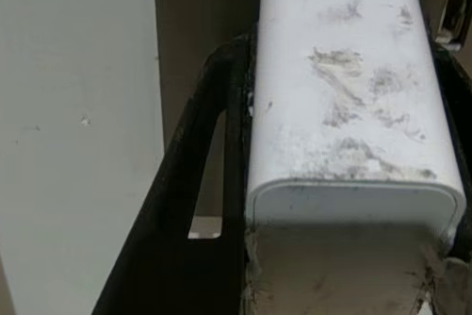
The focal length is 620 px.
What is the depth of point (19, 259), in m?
0.19
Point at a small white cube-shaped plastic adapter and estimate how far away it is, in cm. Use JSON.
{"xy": [355, 201], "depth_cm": 8.5}
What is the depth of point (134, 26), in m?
0.14
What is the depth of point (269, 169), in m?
0.09
